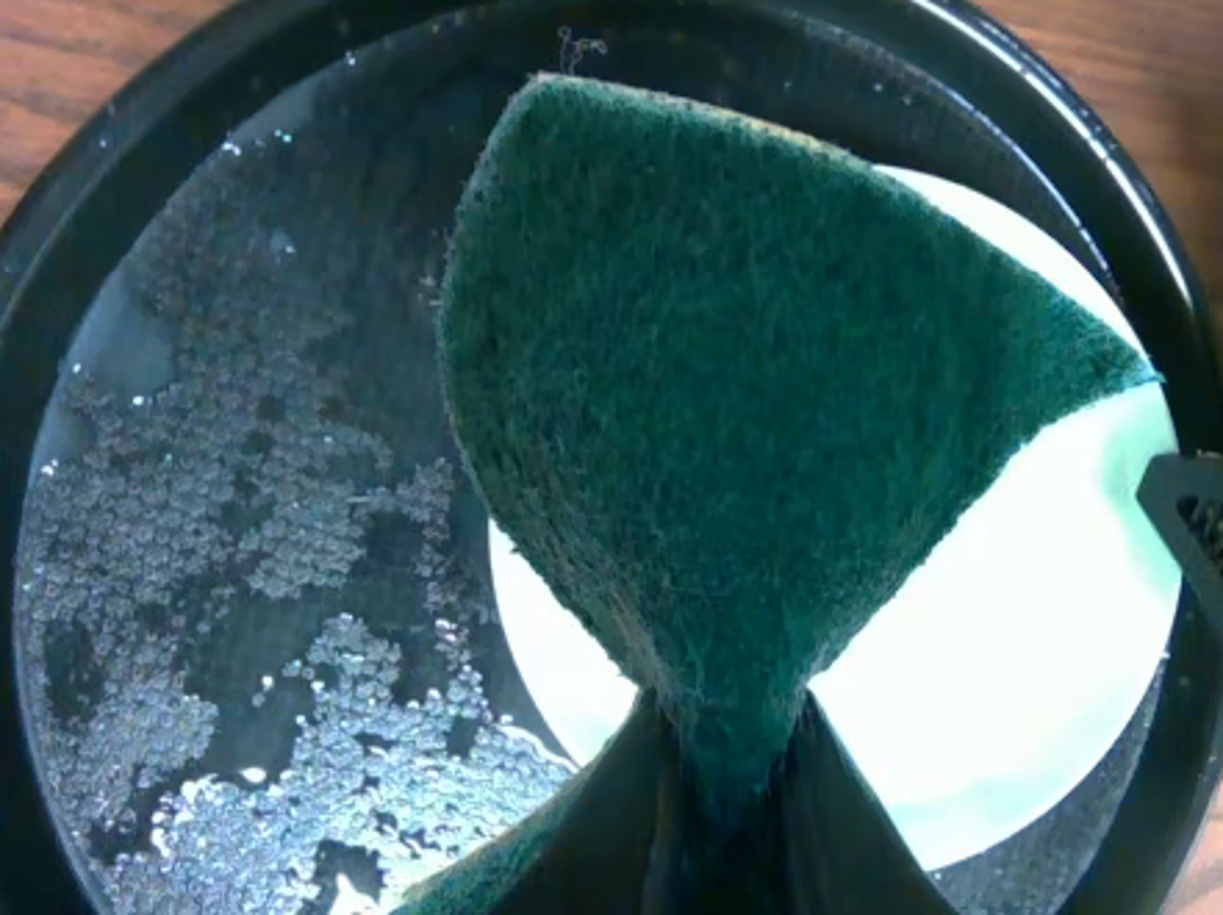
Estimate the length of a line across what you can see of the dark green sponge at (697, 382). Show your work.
Physical span: about 4.9 cm
Edge pixels: (530, 560), (889, 178)
Span in pixels = sqrt((889 - 530)^2 + (560 - 178)^2) = 524 px
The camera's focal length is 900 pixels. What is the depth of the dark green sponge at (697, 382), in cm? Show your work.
Distance = focal length * physical span / span in pixels = 900 * 4.9 / 524 = 8.4 cm
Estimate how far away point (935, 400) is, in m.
0.08
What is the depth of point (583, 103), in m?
0.08
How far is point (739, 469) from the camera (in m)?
0.08
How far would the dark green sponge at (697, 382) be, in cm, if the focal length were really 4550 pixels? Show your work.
Distance = focal length * physical span / span in pixels = 4550 * 4.9 / 524 = 42.5 cm
